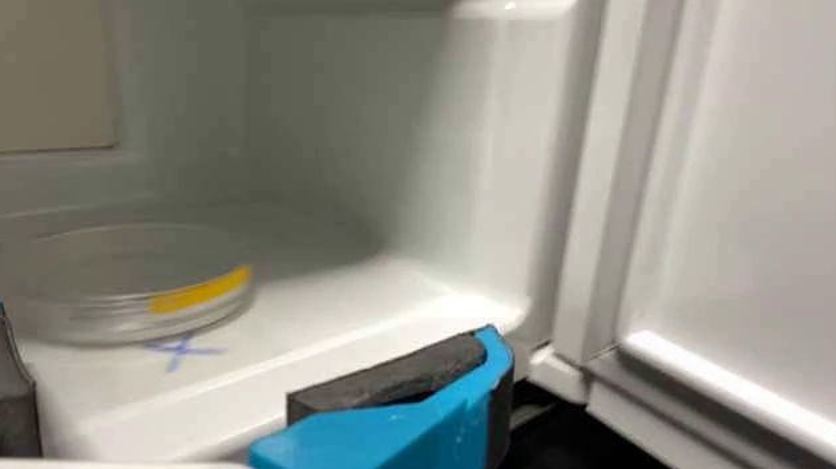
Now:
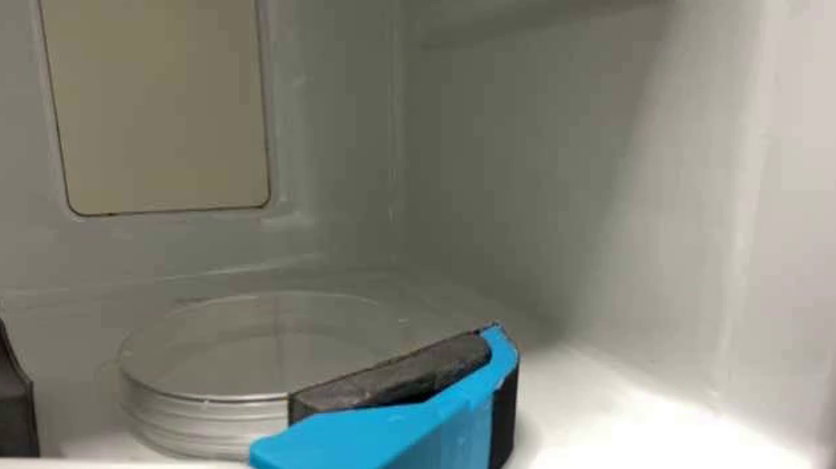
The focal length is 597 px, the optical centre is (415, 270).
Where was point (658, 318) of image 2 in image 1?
[441, 231]
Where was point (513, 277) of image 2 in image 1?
[342, 207]
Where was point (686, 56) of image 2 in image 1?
[454, 57]
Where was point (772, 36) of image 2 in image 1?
[500, 53]
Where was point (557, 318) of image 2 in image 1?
[376, 236]
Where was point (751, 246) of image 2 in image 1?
[490, 183]
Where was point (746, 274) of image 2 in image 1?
[488, 200]
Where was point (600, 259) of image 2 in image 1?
[404, 193]
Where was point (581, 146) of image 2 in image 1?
[390, 110]
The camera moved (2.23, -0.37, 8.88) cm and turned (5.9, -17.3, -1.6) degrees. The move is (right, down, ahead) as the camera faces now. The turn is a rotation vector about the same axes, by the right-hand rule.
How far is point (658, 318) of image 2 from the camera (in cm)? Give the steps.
Same point in image 1: (441, 231)
Lens distortion: small
Corrected for the turn = (441, 231) rotated by (-5.9, 17.3, 1.6) degrees = (630, 296)
Parallax in x = 630 - 658 = -28 px
Pixels from centre = 630 - 415 = 215 px
Depth = (focal length * move right - pixels from centre * move ahead) / parallax = (597 * 2.23 - 215 * 8.88) / (-28) = (1331.31 - 1909.2) / (-28) = -577.89 / (-28) = 20.6 cm
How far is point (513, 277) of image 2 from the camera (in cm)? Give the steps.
Same point in image 1: (342, 207)
Lens distortion: small
Corrected for the turn = (342, 207) rotated by (-5.9, 17.3, 1.6) degrees = (525, 269)
Parallax in x = 525 - 513 = 12 px
Pixels from centre = 525 - 415 = 110 px
Depth = (focal length * move right - pixels from centre * move ahead) / parallax = (597 * 2.23 - 110 * 8.88) / 12 = (1331.31 - 976.8) / 12 = 354.51 / 12 = 29.5 cm
